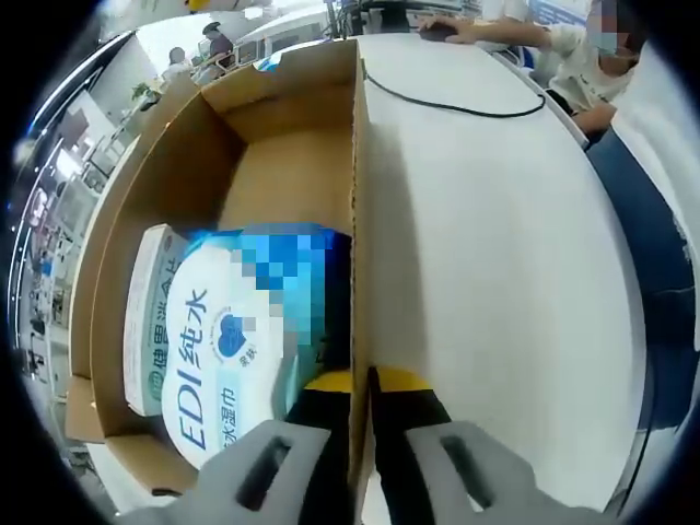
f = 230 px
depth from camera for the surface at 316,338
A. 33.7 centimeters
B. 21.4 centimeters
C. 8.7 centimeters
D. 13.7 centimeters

C

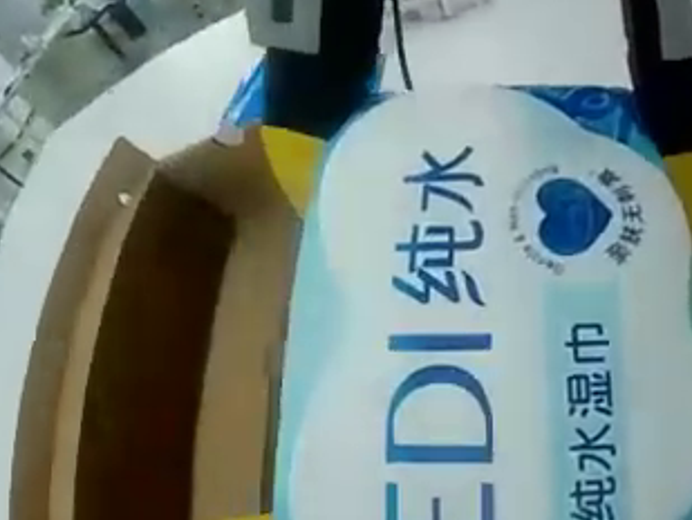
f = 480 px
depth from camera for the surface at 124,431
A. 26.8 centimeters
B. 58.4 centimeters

A

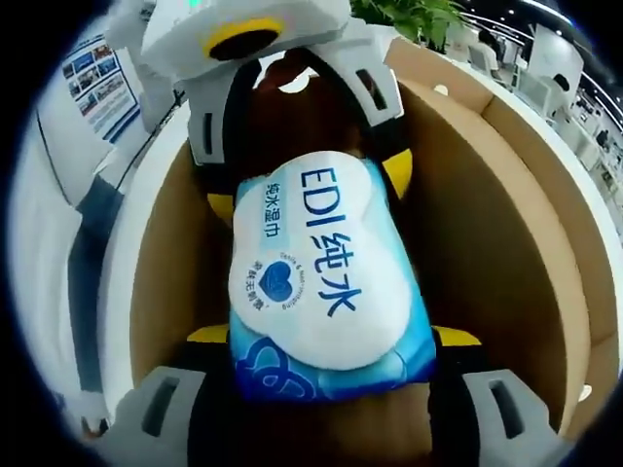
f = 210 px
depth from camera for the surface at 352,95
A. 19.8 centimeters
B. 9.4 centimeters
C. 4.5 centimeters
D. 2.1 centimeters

B

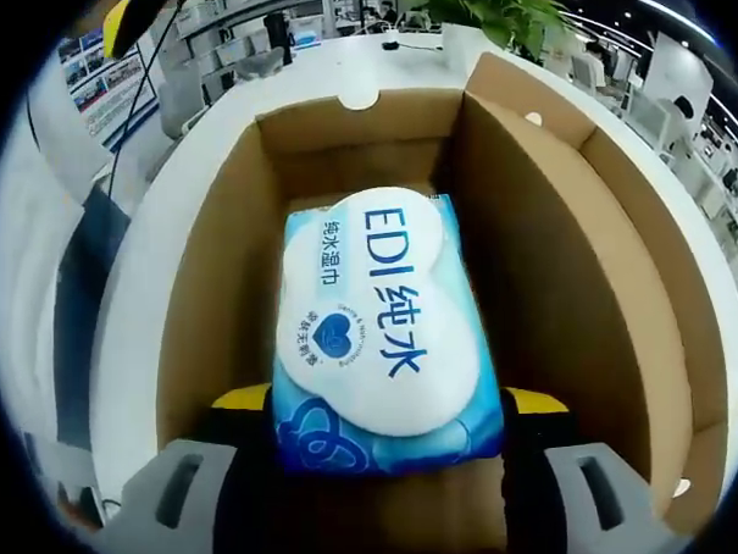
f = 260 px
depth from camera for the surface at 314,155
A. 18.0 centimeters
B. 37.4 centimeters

A

